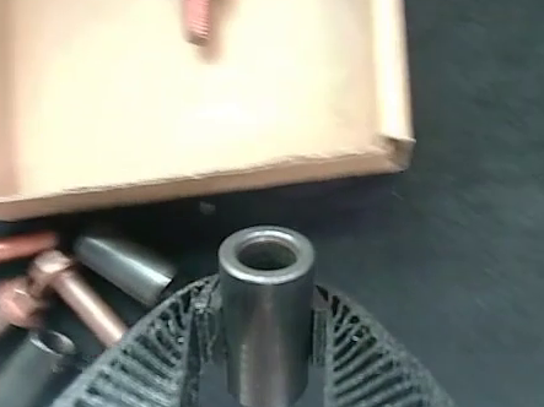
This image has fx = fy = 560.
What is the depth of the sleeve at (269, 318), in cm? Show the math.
Actual size ≈ 1.9 cm
Endpoints: (221, 320), (312, 317)
Apparent size = √((312 − 221)² + (320 − 317)²) = 91 px
Depth = focal length × actual size ÷ apparent size = 560 × 1.9 ÷ 91 = 11.7 cm
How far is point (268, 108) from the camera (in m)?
0.194
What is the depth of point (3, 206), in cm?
18.1
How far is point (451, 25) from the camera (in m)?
0.188
